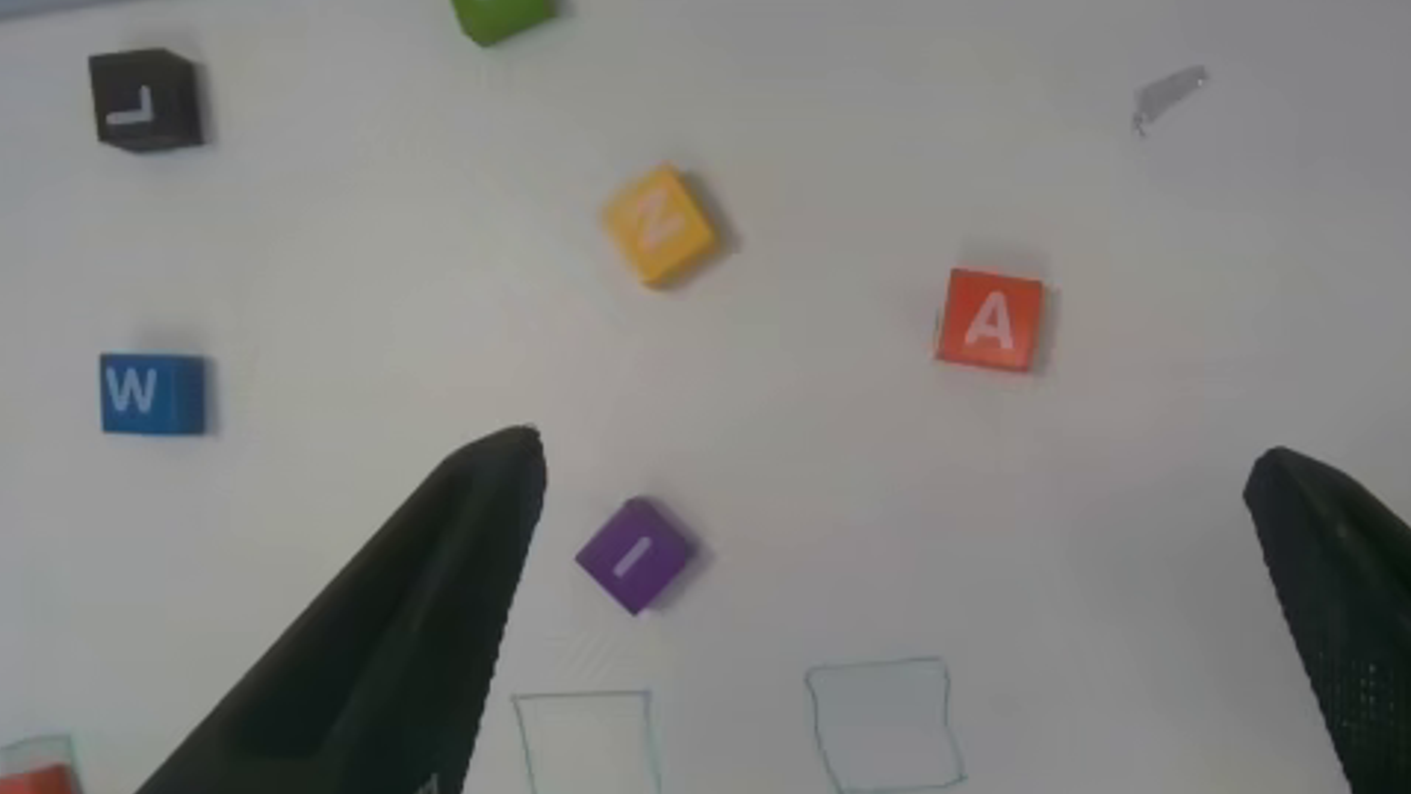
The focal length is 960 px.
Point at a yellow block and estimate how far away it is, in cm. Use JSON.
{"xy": [659, 225], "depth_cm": 31.8}
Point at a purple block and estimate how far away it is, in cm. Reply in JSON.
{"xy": [639, 550], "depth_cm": 33.0}
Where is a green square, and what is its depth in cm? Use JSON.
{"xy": [503, 16], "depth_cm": 31.9}
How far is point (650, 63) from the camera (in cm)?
32.8
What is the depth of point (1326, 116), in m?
0.307
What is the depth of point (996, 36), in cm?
31.5
